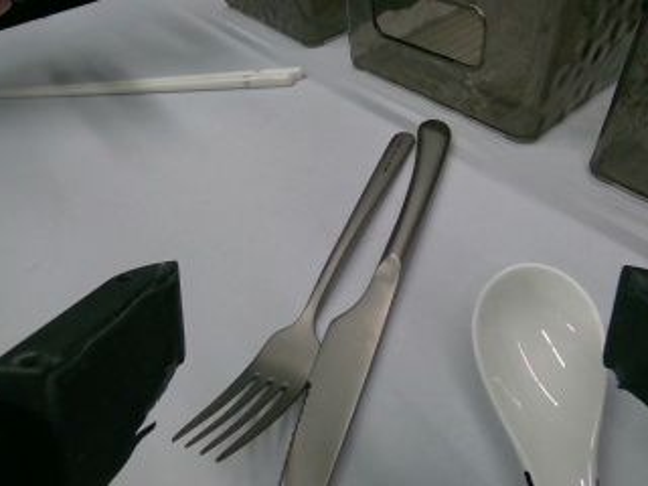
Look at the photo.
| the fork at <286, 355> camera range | 0.165 m |
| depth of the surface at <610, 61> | 0.232 m |
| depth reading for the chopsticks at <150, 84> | 0.338 m |
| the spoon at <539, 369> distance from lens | 0.138 m |
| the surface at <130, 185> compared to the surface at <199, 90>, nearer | the surface at <130, 185> |
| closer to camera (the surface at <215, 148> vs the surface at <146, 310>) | the surface at <146, 310> |
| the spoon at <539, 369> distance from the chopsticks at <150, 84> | 0.325 m |
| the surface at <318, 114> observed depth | 0.277 m |
